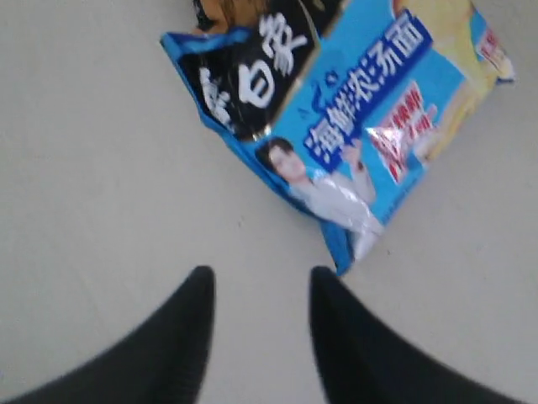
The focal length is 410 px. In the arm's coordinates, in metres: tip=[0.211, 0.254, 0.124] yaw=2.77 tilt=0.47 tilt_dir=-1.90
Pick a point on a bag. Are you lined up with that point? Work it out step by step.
Bag: pixel (337, 98)
Where the gripper would land: (266, 261)
Error right in the picture ~ 0.032 m
Error up in the picture ~ 0.081 m
Picture right, in the arm's axes = (cos(yaw), sin(yaw)) = (cos(2.77), sin(2.77)) = (-0.932, 0.363)
Picture up, in the arm's axes = (-sin(yaw), cos(yaw)) = (-0.363, -0.932)
Move = error right * picture right + error up * picture up = 0.032 * (-0.932, 0.363) + 0.081 * (-0.363, -0.932) = (-0.059, -0.064) m
Target = tip + move = (0.211, 0.254) + (-0.059, -0.064) = (0.152, 0.190) m
Distance to move = sqrt((-0.059)**2 + (-0.064)**2) = 0.087 m
Lined up (within 0.02 m)? 0.087 >= 0.02, so no
